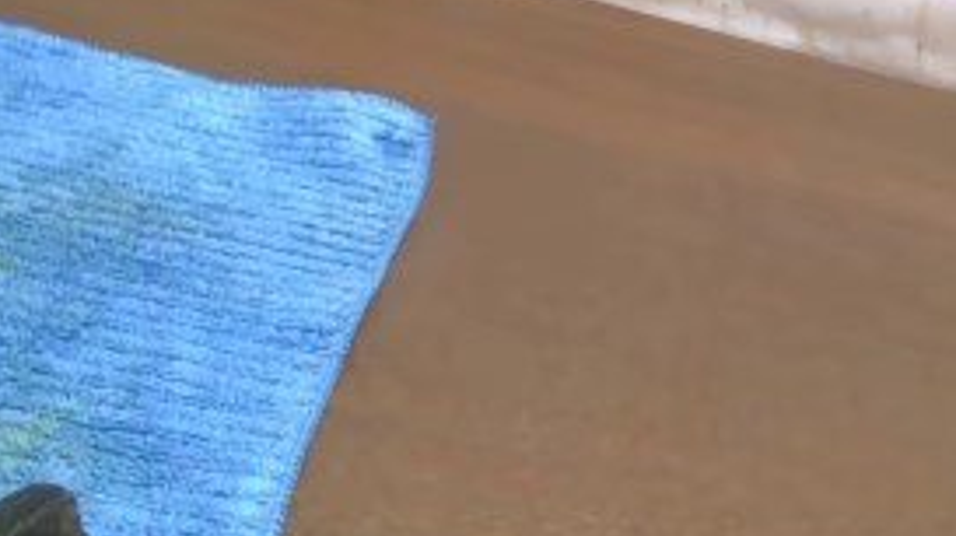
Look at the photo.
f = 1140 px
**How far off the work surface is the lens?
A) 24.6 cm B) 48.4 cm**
A

